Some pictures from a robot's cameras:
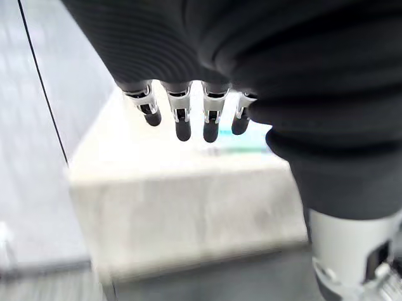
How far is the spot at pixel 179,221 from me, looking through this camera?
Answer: About 16.1 centimetres.
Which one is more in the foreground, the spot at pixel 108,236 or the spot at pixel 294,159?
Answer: The spot at pixel 294,159.
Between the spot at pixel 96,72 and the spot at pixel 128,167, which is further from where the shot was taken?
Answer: The spot at pixel 96,72.
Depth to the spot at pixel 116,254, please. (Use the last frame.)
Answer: About 15.6 centimetres.
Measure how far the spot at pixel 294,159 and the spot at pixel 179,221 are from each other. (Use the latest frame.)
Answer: About 12.0 centimetres.
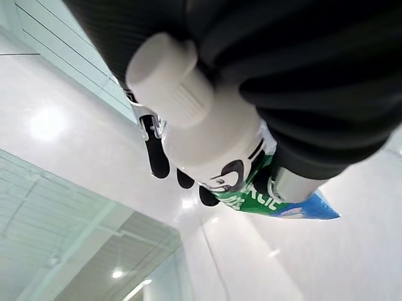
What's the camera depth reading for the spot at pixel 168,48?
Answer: About 6.1 centimetres.
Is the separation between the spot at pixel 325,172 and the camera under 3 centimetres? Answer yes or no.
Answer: No.
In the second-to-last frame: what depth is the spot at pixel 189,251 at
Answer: About 17.1 centimetres.
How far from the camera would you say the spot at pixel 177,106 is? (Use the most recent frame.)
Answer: About 7.1 centimetres.
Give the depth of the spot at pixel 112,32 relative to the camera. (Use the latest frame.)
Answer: About 5.3 centimetres.
